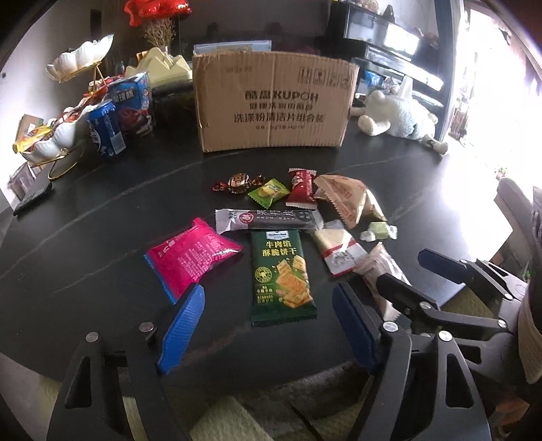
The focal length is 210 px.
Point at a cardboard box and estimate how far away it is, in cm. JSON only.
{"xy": [253, 98], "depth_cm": 24.1}
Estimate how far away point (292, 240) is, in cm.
19.5
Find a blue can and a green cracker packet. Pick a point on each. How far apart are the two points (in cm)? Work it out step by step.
Blue can: at (106, 135), depth: about 25.6 cm
Green cracker packet: at (283, 299), depth: about 16.3 cm
Gap across the image: about 37.5 cm
Depth gap = 25.6 - 16.3 = 9.3 cm
Straight-line distance = sqrt(gap across the image^2 + depth gap^2) = sqrt(37.5^2 + 9.3^2) = 38.6 cm
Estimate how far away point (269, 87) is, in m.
0.232
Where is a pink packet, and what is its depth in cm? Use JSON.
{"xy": [179, 262], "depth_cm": 16.2}
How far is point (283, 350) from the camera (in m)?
0.144
